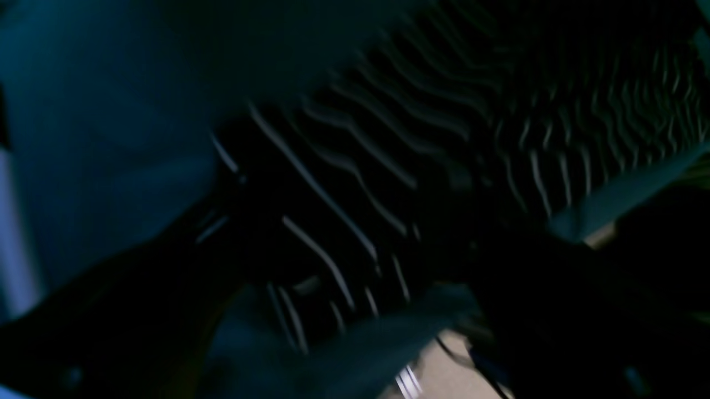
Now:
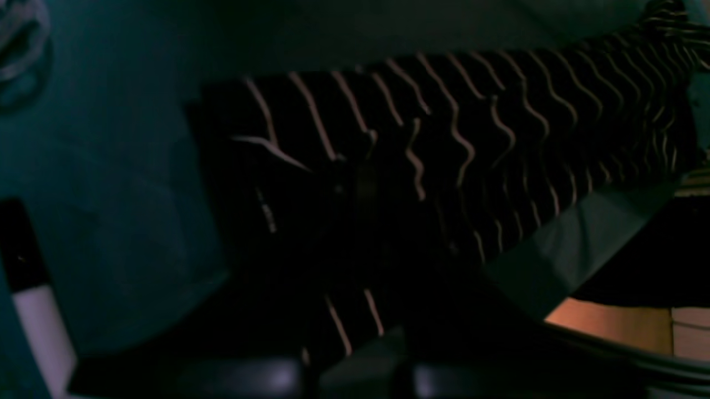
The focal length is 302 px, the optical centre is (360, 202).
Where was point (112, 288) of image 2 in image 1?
[59, 166]
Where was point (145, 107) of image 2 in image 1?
[109, 26]
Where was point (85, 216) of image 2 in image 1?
[45, 104]
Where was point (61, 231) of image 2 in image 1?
[24, 113]
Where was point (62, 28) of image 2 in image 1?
out of view
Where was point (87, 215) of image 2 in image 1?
[48, 104]
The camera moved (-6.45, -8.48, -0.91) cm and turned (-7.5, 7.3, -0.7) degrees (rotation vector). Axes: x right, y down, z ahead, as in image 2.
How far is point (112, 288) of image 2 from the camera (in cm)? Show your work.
Match in image 1: (59, 166)
Lens distortion: small
Corrected for the turn = (59, 166) rotated by (7.5, -7.3, 0.7) degrees = (-39, 111)
Disparity in y = 111 - 288 = -177 px
Pixels from centre = 111 - 202 = -91 px
Depth = (focal length * move down - pixels from centre * move ahead) / disparity = (302 * (-8.48) - (-91) * (-0.91)) / (-177) = (-2560.96 - 82.81) / (-177) = -2643.77 / (-177) = 14.9 cm
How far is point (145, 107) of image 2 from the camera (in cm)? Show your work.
Match in image 1: (109, 26)
Lens distortion: small
Corrected for the turn = (109, 26) rotated by (7.5, -7.3, 0.7) degrees = (7, -66)
Disparity in y = -66 - 107 = -173 px
Pixels from centre = -66 - 202 = -268 px
Depth = (focal length * move down - pixels from centre * move ahead) / disparity = (302 * (-8.48) - (-268) * (-0.91)) / (-173) = (-2560.96 - 243.88) / (-173) = -2804.84 / (-173) = 16.2 cm
